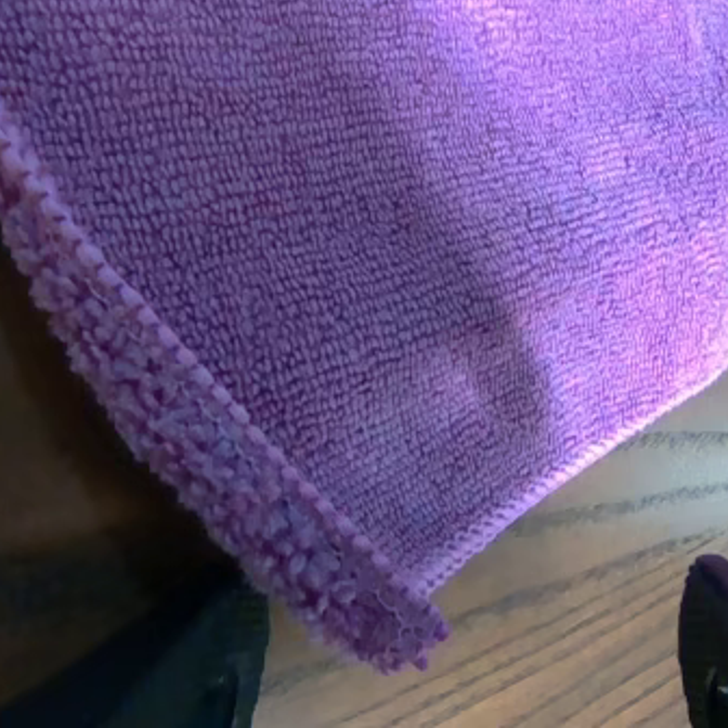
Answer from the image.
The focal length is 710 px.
My fingers reach the lilac cloth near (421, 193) once I move 0.6 cm left, 4.4 cm up and 3.7 cm forward.
